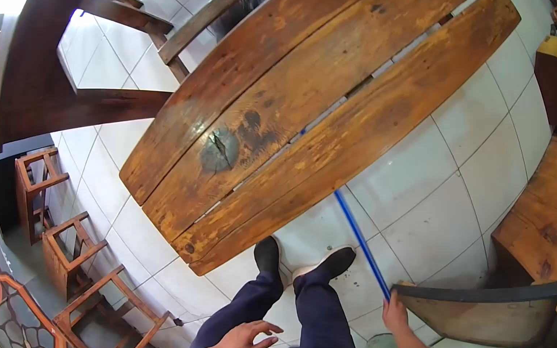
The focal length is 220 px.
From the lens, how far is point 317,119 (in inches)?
12.69

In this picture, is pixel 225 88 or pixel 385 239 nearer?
pixel 225 88

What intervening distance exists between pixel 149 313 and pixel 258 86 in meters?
1.573

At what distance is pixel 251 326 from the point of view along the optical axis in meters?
0.385

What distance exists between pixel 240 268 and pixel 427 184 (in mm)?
828

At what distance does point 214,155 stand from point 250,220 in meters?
0.129

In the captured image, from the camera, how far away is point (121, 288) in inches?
42.15

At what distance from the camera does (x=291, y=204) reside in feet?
1.196

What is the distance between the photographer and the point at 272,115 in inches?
13.08

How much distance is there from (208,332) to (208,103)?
0.567m

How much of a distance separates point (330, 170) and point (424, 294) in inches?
30.42

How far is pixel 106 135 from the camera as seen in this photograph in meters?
1.976

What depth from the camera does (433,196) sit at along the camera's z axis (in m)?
0.716

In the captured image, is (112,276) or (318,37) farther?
(112,276)

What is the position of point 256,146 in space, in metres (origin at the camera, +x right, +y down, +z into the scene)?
(-0.034, -0.043, 0.349)

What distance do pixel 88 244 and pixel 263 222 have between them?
55.58 inches

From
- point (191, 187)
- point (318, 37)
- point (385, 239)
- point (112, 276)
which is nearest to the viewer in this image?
point (318, 37)

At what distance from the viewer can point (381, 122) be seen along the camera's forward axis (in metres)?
0.305

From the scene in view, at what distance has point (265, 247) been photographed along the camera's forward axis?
0.832 meters

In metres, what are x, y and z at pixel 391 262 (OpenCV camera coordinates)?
(0.481, 0.375, 0.811)

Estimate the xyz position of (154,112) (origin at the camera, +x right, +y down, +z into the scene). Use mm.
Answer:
(-244, -121, 379)

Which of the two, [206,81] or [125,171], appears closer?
[206,81]

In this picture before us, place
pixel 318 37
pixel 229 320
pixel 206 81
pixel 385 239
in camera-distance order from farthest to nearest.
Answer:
pixel 385 239, pixel 229 320, pixel 206 81, pixel 318 37
